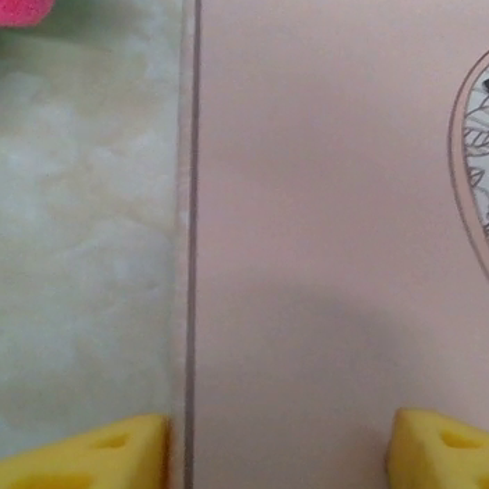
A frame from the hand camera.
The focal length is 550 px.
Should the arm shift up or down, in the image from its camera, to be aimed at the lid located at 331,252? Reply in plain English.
Looks like up.

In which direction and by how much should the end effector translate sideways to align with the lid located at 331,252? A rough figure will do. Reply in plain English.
1 cm to the right, roughly.

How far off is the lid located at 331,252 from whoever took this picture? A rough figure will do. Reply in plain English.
The camera is 10 cm from the lid located at 331,252.

